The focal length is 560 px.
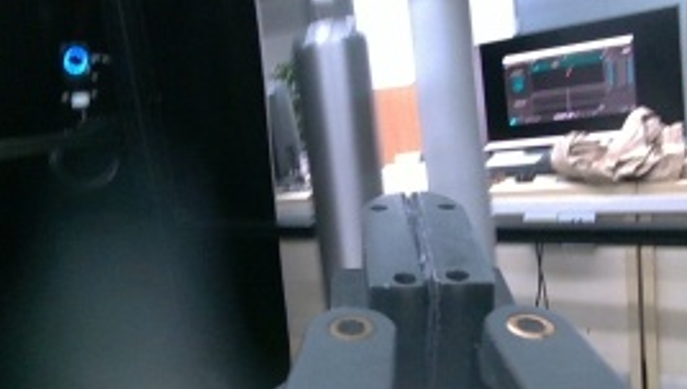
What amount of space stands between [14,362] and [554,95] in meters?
1.581

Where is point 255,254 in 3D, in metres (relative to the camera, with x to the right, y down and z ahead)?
(-0.223, 0.153, 1.415)

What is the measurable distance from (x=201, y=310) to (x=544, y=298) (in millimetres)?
958

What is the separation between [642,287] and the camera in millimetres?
1297

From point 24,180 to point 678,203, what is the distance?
4.875 feet

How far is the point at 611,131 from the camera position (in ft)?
5.056

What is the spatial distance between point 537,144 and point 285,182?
33.22 inches

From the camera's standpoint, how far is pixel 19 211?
1.336 meters

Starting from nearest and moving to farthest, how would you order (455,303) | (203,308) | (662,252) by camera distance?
1. (455,303)
2. (662,252)
3. (203,308)

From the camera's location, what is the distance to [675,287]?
49.84 inches

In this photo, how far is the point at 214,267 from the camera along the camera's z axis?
4.904ft

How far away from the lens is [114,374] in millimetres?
1531

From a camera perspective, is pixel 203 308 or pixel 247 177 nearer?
pixel 247 177

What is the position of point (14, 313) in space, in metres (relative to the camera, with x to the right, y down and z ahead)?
(-0.776, 0.282, 1.321)

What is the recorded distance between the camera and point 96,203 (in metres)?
1.510

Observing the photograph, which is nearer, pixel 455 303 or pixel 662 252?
pixel 455 303

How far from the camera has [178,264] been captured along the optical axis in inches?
62.21

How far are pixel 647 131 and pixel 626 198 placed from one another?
19.5 centimetres

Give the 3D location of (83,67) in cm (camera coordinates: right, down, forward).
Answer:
(-67.1, -32.8, 145.7)

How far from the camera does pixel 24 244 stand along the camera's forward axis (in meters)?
1.343

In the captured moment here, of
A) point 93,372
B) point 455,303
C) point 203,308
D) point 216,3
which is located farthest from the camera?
point 203,308

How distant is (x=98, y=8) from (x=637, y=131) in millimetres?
1381

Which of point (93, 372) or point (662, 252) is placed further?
point (93, 372)
